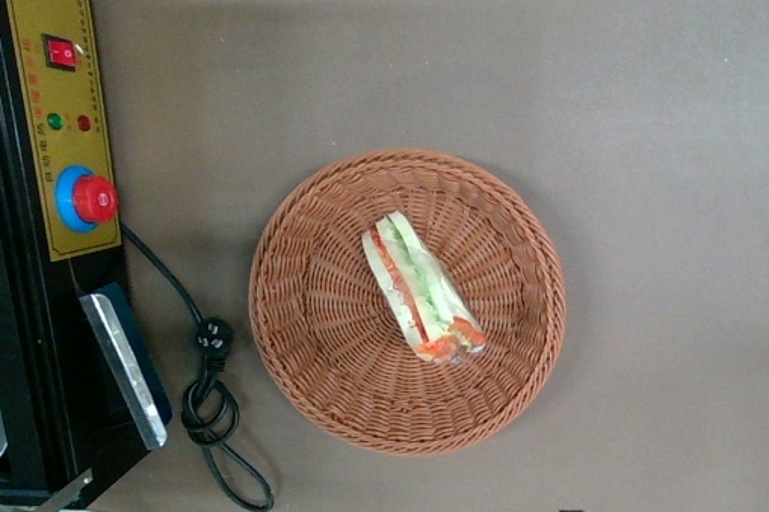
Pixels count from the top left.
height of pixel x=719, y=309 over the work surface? 0.000 m
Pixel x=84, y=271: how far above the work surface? 0.080 m
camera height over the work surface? 0.574 m
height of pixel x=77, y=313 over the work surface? 0.100 m
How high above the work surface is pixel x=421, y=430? 0.044 m
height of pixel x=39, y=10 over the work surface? 0.089 m
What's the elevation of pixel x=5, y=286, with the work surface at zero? 0.158 m
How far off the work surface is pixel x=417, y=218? 0.016 m
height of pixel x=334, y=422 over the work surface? 0.057 m
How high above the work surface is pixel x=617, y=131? 0.000 m
